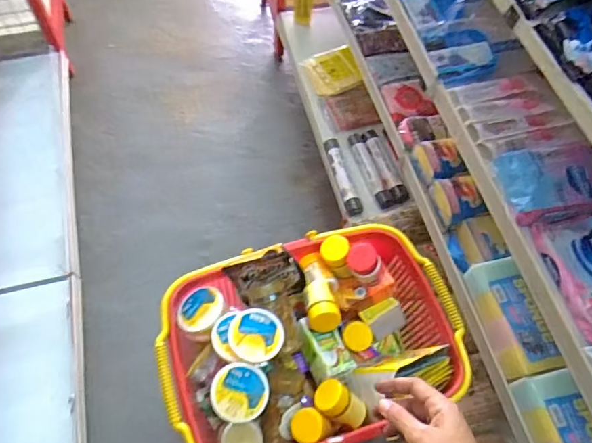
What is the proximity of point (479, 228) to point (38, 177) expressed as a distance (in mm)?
1323

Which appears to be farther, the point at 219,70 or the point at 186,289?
the point at 219,70

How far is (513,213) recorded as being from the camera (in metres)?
0.732

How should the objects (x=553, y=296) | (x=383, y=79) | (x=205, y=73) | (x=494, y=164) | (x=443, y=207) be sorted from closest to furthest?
(x=553, y=296)
(x=494, y=164)
(x=443, y=207)
(x=383, y=79)
(x=205, y=73)

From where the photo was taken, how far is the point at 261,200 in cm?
153.8

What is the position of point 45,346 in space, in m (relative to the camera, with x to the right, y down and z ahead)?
(-0.626, 0.312, 1.119)

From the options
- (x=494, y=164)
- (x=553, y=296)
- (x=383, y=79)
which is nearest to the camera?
(x=553, y=296)

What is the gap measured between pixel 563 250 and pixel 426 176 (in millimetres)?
371

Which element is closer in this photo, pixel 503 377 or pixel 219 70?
pixel 503 377

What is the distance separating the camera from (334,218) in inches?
64.07

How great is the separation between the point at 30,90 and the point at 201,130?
0.598 meters

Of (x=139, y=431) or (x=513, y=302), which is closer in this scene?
(x=513, y=302)

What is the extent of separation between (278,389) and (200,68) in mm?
1543

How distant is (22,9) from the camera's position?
5.409 feet

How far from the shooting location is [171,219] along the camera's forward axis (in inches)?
60.61

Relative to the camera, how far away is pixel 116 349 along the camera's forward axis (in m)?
1.295

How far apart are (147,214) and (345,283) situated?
3.365 ft

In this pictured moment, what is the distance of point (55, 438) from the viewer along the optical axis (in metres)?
1.068

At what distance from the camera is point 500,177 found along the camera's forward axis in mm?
755

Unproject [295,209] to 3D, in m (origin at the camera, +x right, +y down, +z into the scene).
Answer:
(-0.002, -0.041, 1.546)

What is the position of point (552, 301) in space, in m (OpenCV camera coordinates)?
(0.369, 0.116, 0.677)

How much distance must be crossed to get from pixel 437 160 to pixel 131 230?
1.013 metres

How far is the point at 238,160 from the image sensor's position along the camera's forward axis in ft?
5.298
